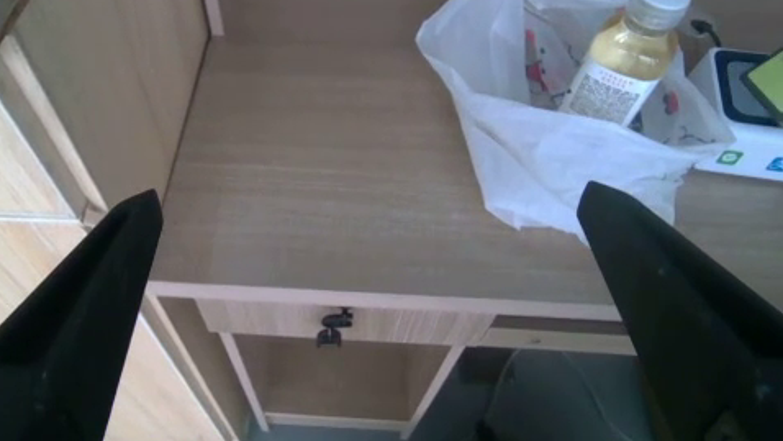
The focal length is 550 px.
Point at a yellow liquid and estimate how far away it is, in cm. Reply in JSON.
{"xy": [633, 53], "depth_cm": 40.9}
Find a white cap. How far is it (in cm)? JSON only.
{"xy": [657, 4], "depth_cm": 38.4}
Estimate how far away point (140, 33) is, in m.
0.42
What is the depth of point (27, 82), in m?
0.28
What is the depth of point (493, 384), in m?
1.09
